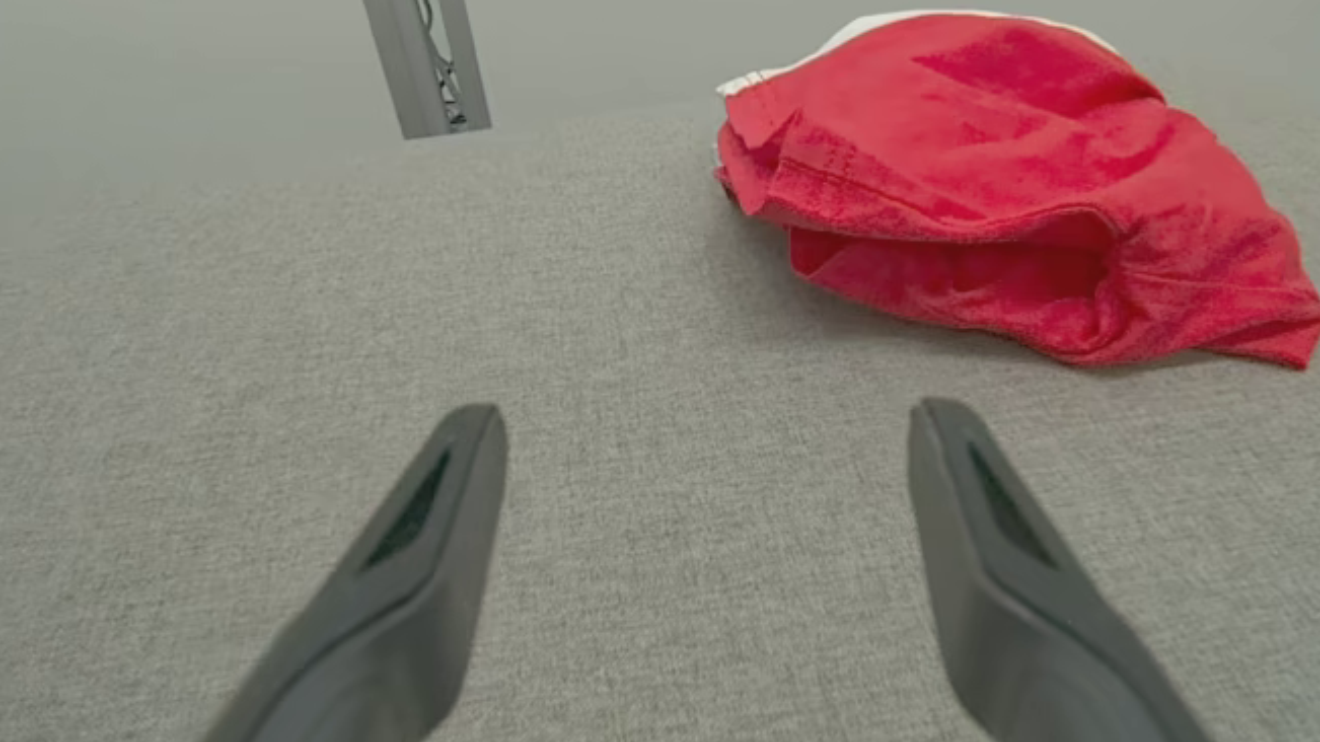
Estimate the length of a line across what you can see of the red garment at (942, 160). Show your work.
Real span ≈ 18.6 cm
Endpoints: (726, 101), (1299, 259)
Span in the image = √((1299 − 726)² + (259 − 101)²) = 594 px
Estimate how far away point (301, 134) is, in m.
0.744
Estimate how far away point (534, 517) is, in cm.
23.2
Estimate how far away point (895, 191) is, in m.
0.251
